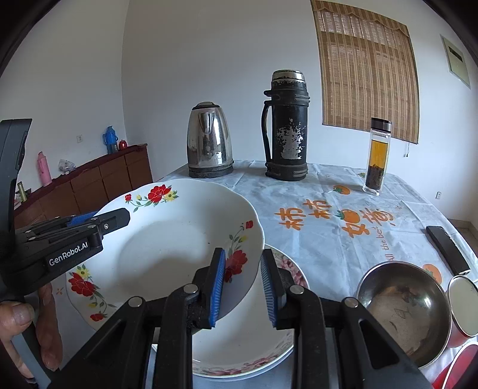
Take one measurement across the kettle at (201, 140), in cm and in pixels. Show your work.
True size: about 14.6 cm
Opposite edges: (186, 143), (230, 137)
Apparent size = sqrt((230 - 186)^2 + (143 - 137)^2) = 44 px
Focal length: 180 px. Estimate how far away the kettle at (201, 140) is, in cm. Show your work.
Depth = focal length * true size / apparent size = 180 * 14.6 / 44 = 59.7 cm
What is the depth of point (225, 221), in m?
0.169
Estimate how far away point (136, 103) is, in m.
1.910
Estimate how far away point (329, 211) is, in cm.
36.0
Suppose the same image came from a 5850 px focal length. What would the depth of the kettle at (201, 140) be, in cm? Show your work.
Depth = focal length * true size / apparent size = 5850 * 14.6 / 44 = 1941.1 cm
